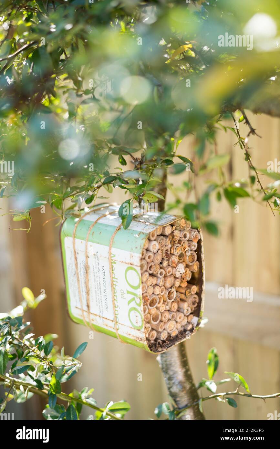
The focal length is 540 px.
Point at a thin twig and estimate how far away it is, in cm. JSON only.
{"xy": [249, 157], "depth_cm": 55.9}
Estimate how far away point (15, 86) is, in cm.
56.8
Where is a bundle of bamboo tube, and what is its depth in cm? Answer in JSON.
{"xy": [169, 280], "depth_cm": 59.0}
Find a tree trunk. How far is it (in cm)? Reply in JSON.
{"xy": [177, 359], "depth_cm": 67.5}
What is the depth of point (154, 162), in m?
0.564
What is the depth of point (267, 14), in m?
0.284
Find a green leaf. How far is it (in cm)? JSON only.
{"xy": [212, 362], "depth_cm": 71.6}
